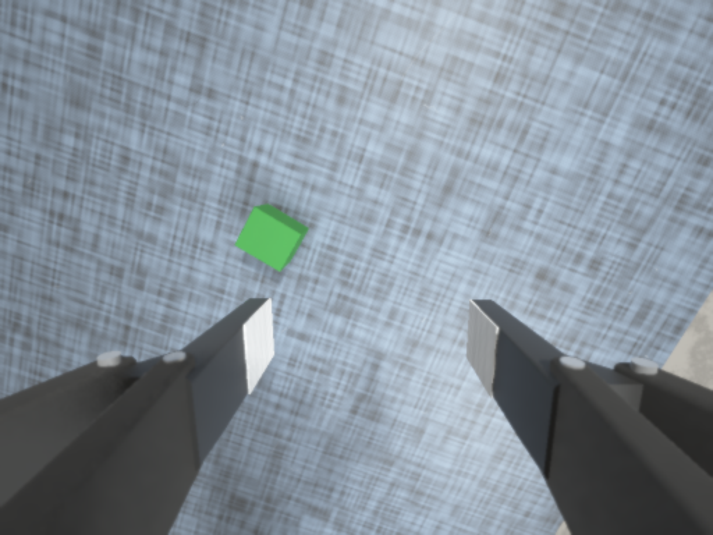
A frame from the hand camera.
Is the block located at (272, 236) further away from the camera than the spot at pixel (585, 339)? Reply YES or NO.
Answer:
NO
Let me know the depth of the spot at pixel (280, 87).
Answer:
27.2 cm
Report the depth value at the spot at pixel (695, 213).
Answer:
27.8 cm
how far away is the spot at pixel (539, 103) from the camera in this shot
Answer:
26.5 cm
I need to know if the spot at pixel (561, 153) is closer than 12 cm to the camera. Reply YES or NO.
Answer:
NO
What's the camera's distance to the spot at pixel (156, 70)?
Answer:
27.3 cm
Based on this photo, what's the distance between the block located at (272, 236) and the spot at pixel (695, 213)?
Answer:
33.7 cm
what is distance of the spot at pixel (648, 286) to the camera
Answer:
29.4 cm
